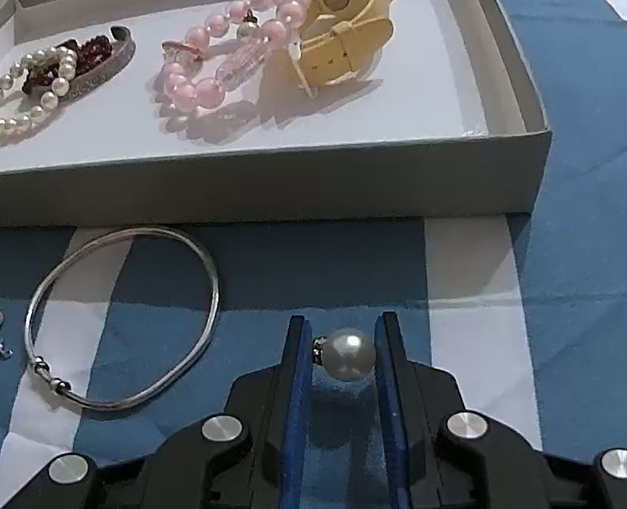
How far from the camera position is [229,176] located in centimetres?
15.0

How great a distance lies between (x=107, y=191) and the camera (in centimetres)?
16.1

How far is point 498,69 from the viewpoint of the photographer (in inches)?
7.28

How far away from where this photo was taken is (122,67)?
0.252m

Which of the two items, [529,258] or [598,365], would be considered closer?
[598,365]

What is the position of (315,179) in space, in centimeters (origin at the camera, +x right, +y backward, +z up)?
(0.1, -14.9, 2.2)

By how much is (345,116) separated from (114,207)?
0.097 metres

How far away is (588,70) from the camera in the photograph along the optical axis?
200 millimetres

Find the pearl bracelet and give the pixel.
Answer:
(22, 102)

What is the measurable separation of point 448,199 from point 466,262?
0.067 ft

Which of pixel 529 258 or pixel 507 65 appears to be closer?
pixel 529 258

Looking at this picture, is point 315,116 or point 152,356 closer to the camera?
point 152,356

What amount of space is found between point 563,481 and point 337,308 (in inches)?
3.54

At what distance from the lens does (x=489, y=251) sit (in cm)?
15.1

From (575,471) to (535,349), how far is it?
66 millimetres

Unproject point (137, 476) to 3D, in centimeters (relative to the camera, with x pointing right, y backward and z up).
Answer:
(-2.9, -7.3, -3.7)

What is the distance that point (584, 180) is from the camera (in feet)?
0.530

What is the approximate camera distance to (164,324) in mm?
153
